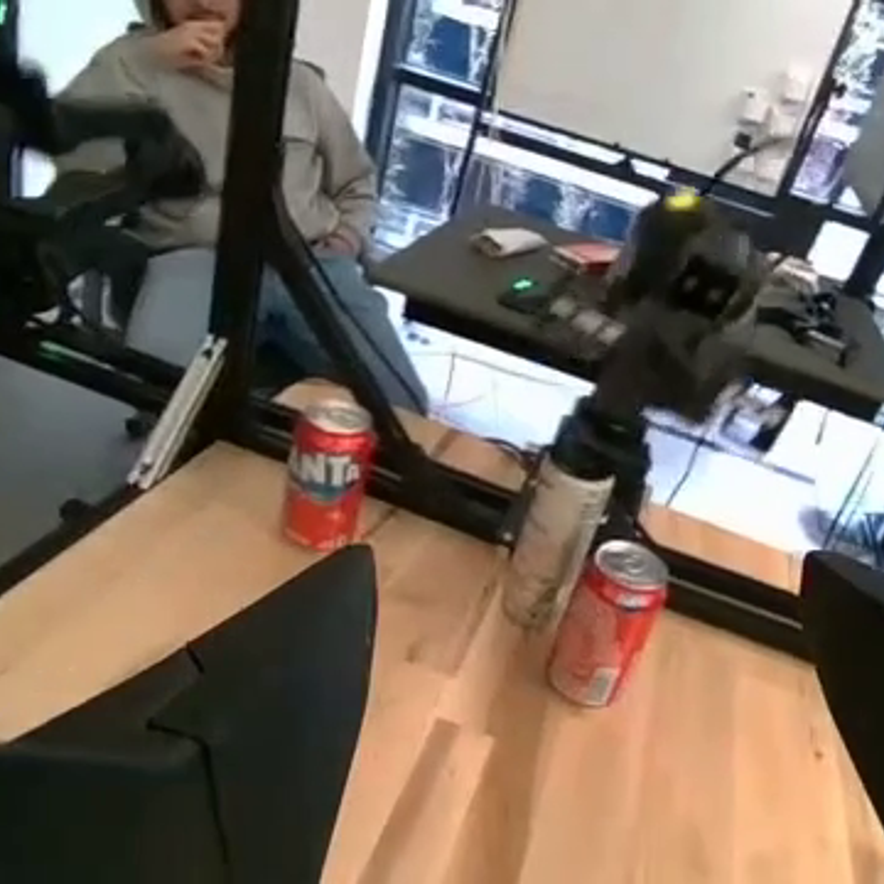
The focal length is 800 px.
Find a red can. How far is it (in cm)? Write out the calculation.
Position in the image: (620, 593)
Endpoints: (572, 698), (643, 546)
Size in the image = √((643 - 572)² + (698 - 546)²) = 168 px
Physical size ≈ 12.9 cm
Distance = focal length · physical size / size in the image = 800 · 12.9 / 168 = 61.4 cm
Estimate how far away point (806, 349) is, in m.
1.129
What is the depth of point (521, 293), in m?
1.177
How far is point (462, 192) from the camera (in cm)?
338.1
